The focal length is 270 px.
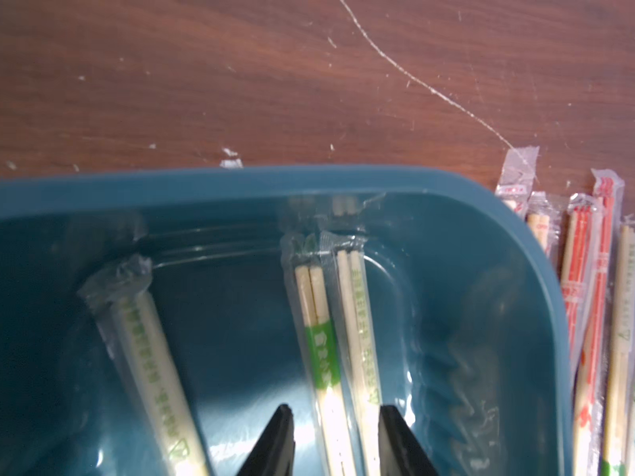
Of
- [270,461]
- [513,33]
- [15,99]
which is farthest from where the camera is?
[513,33]

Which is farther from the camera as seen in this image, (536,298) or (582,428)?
(582,428)

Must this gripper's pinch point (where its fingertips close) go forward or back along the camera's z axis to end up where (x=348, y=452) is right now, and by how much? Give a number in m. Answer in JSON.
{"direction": "forward", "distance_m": 0.023}

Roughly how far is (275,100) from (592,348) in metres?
0.230

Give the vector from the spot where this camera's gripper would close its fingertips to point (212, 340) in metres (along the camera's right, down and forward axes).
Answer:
(-0.048, -0.018, 0.018)

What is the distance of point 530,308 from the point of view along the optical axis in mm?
71

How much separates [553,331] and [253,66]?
0.444ft

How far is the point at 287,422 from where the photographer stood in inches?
3.20

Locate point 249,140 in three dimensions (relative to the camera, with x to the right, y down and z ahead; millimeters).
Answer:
(-28, -37, 115)

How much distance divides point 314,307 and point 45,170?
0.106 meters

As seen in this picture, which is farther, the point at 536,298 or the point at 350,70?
the point at 350,70

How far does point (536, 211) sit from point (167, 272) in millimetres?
188

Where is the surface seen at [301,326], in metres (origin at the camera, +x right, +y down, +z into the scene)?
(-0.007, 0.036, 0.115)

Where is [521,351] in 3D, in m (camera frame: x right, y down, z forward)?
(0.063, 0.032, 0.076)

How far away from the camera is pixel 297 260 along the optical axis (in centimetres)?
11.1

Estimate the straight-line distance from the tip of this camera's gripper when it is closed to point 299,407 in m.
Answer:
0.030

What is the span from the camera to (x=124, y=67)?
107mm

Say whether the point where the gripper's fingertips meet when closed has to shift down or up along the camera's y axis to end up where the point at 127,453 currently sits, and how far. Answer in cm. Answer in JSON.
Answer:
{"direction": "down", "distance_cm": 2.0}

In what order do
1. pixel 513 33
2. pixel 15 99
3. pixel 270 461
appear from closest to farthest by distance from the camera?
pixel 270 461
pixel 15 99
pixel 513 33

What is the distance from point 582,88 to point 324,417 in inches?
8.82

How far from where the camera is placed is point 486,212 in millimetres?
64

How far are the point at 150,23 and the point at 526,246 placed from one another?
0.475 ft

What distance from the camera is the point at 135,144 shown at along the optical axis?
0.351 feet

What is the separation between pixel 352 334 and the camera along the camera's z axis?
113mm

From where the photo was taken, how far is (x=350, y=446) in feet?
0.377

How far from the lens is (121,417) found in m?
0.100

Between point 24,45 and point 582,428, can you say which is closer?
point 24,45
